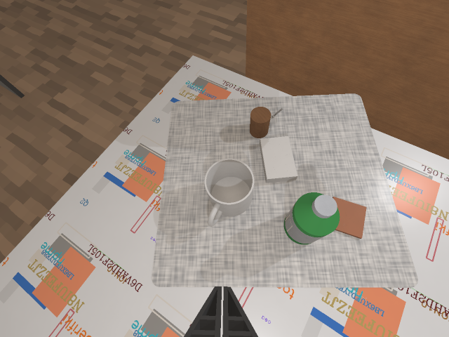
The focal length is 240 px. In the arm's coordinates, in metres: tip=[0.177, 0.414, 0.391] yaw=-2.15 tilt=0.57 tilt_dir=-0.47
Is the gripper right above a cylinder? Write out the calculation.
Cylinder: pixel (259, 122)
Where the gripper would land: (235, 286)
Error right in the image ≈ 0.050 m
Error up in the image ≈ 0.305 m
Image right, in the arm's axes = (cos(yaw), sin(yaw)) = (cos(-2.15), sin(-2.15)) = (-0.547, -0.837)
Image up, in the arm's axes = (-sin(yaw), cos(yaw)) = (0.837, -0.547)
Move = error right * image right + error up * image up = 0.050 * (-0.547, -0.837) + 0.305 * (0.837, -0.547) = (0.228, -0.209) m
Target = tip + move = (0.177, 0.414) + (0.228, -0.209) = (0.405, 0.205) m
Length of the move = sqrt(0.228^2 + (-0.209)^2) = 0.309 m
Lined up (within 0.02 m)? 0.309 >= 0.02, so no
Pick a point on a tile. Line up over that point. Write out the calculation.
Tile: pixel (351, 217)
Where the gripper would land: (235, 286)
Error right in the image ≈ 0.217 m
Error up in the image ≈ 0.121 m
Image right, in the arm's axes = (cos(yaw), sin(yaw)) = (cos(-2.15), sin(-2.15)) = (-0.547, -0.837)
Image up, in the arm's axes = (-sin(yaw), cos(yaw)) = (0.837, -0.547)
Move = error right * image right + error up * image up = 0.217 * (-0.547, -0.837) + 0.121 * (0.837, -0.547) = (-0.017, -0.248) m
Target = tip + move = (0.177, 0.414) + (-0.017, -0.248) = (0.160, 0.166) m
Length of the move = sqrt((-0.017)^2 + (-0.248)^2) = 0.249 m
Already lined up (within 0.02 m)? 0.249 >= 0.02, so no
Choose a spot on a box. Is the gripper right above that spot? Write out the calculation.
Box: pixel (278, 159)
Where the gripper would land: (235, 286)
Error right in the image ≈ 0.087 m
Error up in the image ≈ 0.237 m
Image right, in the arm's axes = (cos(yaw), sin(yaw)) = (cos(-2.15), sin(-2.15)) = (-0.547, -0.837)
Image up, in the arm's axes = (-sin(yaw), cos(yaw)) = (0.837, -0.547)
Move = error right * image right + error up * image up = 0.087 * (-0.547, -0.837) + 0.237 * (0.837, -0.547) = (0.151, -0.202) m
Target = tip + move = (0.177, 0.414) + (0.151, -0.202) = (0.328, 0.212) m
Length of the move = sqrt(0.151^2 + (-0.202)^2) = 0.252 m
Lined up (within 0.02 m)? 0.252 >= 0.02, so no
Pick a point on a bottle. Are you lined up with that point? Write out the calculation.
Bottle: pixel (311, 218)
Where the gripper would land: (235, 286)
Error right in the image ≈ 0.112 m
Error up in the image ≈ 0.092 m
Image right, in the arm's axes = (cos(yaw), sin(yaw)) = (cos(-2.15), sin(-2.15)) = (-0.547, -0.837)
Image up, in the arm's axes = (-sin(yaw), cos(yaw)) = (0.837, -0.547)
Move = error right * image right + error up * image up = 0.112 * (-0.547, -0.837) + 0.092 * (0.837, -0.547) = (0.016, -0.144) m
Target = tip + move = (0.177, 0.414) + (0.016, -0.144) = (0.193, 0.270) m
Length of the move = sqrt(0.016^2 + (-0.144)^2) = 0.145 m
Lined up (within 0.02 m)? 0.145 >= 0.02, so no
